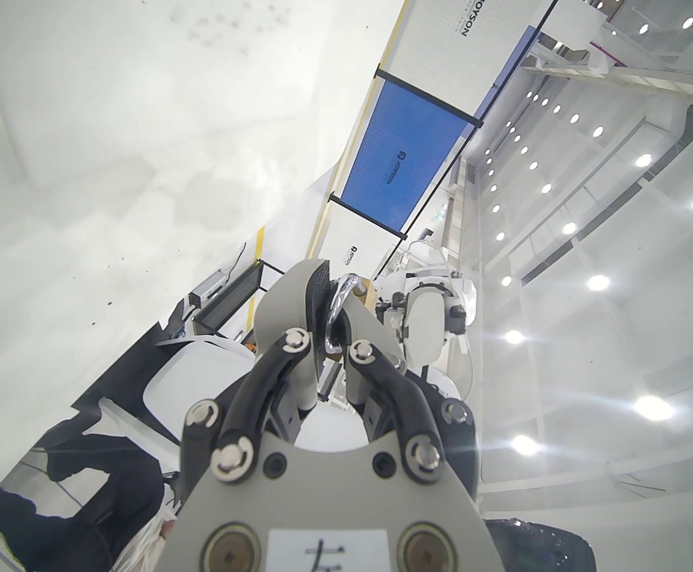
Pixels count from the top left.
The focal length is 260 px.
Input: So is the spot at pixel (584, 285) further from the camera than 10 meters, would you say? True or false?
Output: false
Input: the depth at the spot at pixel (105, 338)?
Output: about 0.2 meters
Input: Which object, the spot at pixel (355, 154) or the spot at pixel (553, 159), has more distance to the camera?
Output: the spot at pixel (553, 159)
Input: Please report the distance between the lens and the spot at pixel (372, 101).
Output: about 2.6 meters
Input: Is the spot at pixel (338, 232) or the spot at pixel (292, 210) the nearer one?
Output: the spot at pixel (292, 210)
